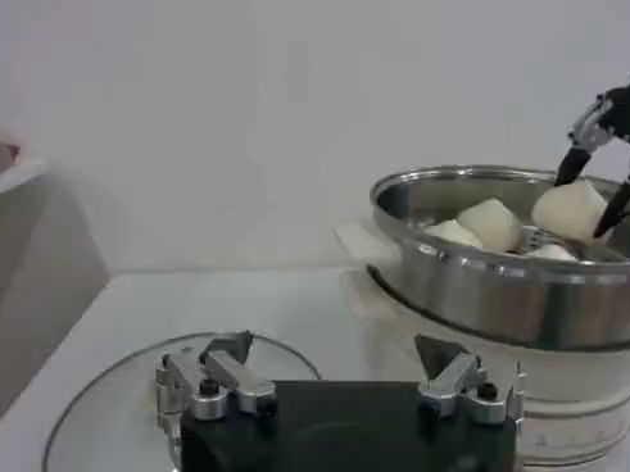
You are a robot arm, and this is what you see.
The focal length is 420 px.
Seen from the camera, the spot at (x=131, y=376) lies at a depth of 502 mm.
The spot at (x=126, y=399) lies at roughly 468 mm from the camera.
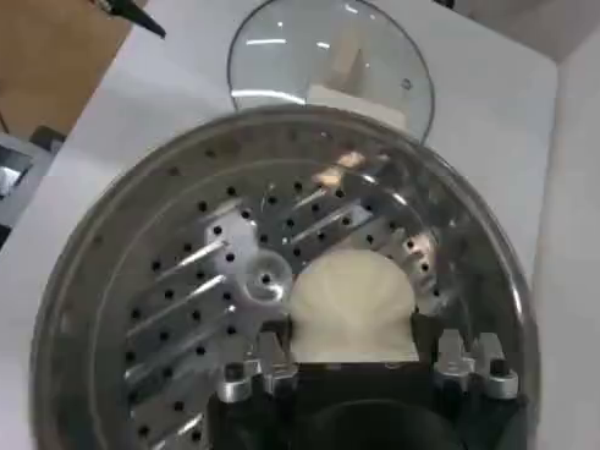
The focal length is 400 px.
Seen from the camera, the spot at (x=380, y=186) lies at a depth of 330 mm.
The spot at (x=306, y=160) lies at roughly 328 mm from the camera.
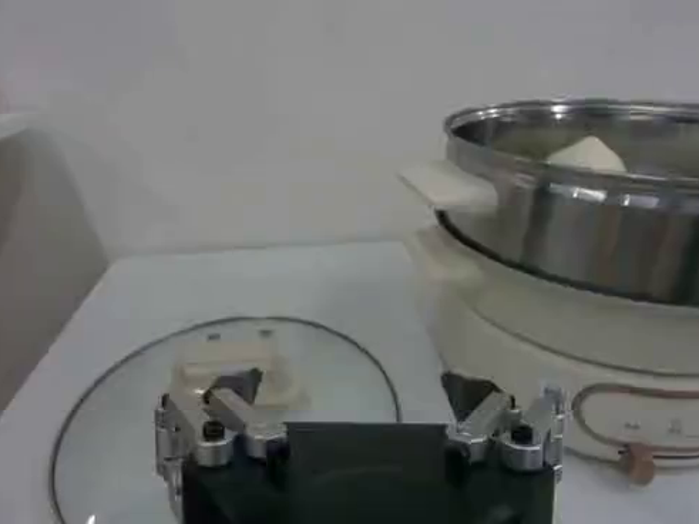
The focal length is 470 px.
Seen from the camera, the spot at (x=694, y=114) lies at a depth of 439 mm.
The spot at (x=665, y=59) lies at roughly 624 mm from the camera.
